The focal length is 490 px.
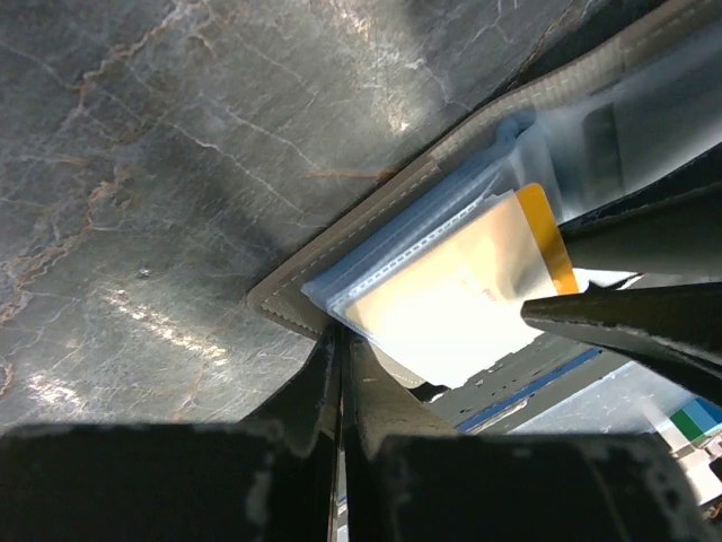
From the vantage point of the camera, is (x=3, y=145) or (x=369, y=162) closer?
(x=3, y=145)

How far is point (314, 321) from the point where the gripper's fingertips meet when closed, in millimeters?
13

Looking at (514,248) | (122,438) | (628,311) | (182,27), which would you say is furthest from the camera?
(514,248)

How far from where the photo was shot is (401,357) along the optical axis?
15.1 centimetres

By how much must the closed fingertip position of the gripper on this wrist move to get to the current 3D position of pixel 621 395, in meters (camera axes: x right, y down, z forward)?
(0.198, 0.073, 0.215)

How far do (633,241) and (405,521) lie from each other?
109mm

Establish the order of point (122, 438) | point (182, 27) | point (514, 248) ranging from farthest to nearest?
point (514, 248) > point (182, 27) > point (122, 438)

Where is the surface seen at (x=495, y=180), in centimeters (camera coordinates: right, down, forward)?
(3.1, -2.1, 11.2)

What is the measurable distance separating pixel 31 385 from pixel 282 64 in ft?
0.32

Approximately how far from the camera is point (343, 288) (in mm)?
119

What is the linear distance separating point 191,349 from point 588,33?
0.12 m

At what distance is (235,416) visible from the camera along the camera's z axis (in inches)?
6.57

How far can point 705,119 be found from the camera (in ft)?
0.41

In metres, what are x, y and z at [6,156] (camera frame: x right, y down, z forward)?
(-0.056, -0.018, 0.076)

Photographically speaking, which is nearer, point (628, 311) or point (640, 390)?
point (628, 311)

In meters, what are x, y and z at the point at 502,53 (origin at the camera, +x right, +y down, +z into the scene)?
(0.029, -0.045, 0.101)

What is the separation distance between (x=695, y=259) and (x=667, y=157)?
0.105ft

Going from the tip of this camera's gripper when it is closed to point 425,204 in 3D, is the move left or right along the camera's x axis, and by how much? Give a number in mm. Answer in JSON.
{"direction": "right", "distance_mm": 21}

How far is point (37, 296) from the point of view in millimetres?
98

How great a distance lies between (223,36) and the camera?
3.00 inches

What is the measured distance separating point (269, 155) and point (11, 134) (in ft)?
0.14

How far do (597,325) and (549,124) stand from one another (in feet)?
0.16

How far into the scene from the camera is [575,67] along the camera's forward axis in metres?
0.11

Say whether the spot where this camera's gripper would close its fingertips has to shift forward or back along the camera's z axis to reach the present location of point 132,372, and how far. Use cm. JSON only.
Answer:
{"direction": "back", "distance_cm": 2.2}

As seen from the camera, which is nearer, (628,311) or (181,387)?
(628,311)

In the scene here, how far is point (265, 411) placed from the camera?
8.5 centimetres

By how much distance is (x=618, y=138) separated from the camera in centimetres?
12.4
